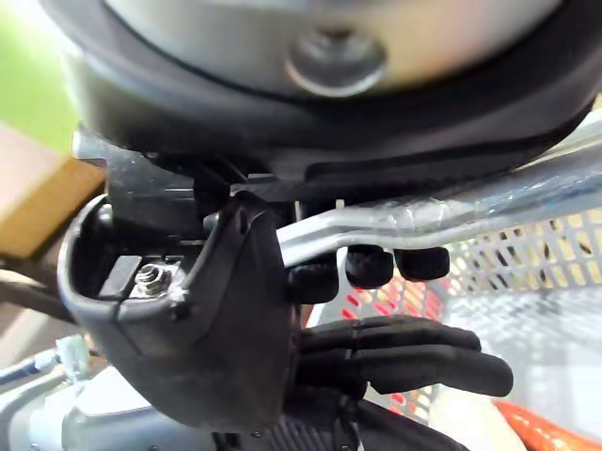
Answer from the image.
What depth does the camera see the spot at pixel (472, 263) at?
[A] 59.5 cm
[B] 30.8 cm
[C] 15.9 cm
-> B
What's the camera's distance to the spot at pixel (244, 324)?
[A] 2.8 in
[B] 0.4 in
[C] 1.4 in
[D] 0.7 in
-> A
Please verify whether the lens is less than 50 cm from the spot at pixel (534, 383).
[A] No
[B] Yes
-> B
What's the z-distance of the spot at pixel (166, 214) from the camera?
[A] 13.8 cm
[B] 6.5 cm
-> B
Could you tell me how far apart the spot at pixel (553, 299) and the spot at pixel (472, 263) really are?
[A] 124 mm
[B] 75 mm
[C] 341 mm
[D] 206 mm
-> B
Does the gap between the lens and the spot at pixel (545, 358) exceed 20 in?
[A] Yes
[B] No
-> B
